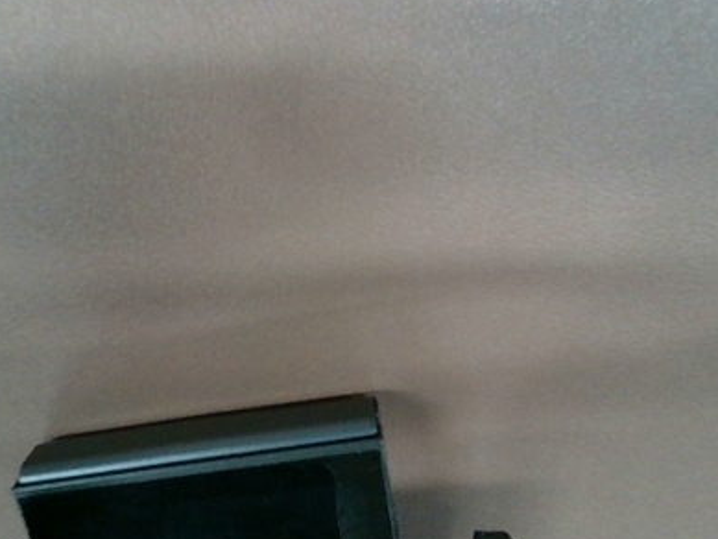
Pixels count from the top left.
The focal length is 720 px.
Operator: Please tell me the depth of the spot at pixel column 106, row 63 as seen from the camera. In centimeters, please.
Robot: 12.1 centimetres
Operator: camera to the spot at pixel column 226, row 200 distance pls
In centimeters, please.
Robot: 13.0 centimetres
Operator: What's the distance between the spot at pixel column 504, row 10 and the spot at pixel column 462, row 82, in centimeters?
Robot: 1.3 centimetres
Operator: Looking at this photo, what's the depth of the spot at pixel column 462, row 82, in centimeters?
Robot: 12.6 centimetres
